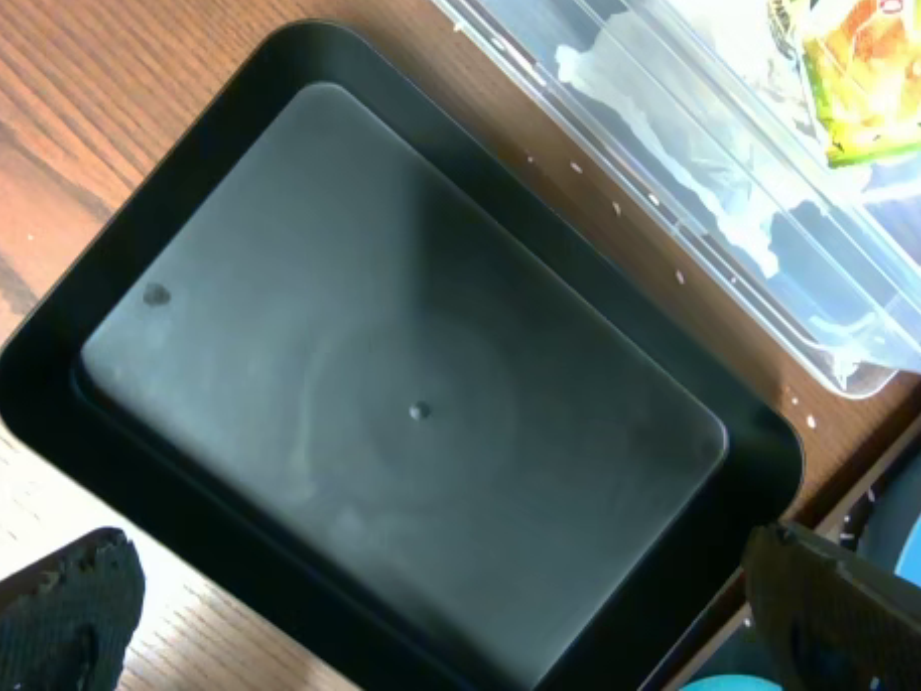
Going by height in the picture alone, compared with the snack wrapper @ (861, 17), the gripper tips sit lower.
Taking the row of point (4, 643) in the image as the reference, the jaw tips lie above it.
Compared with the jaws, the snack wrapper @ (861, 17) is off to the right.
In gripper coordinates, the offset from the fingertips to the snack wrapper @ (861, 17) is 6.2 inches to the right, 2.8 inches up and 7.7 inches forward.
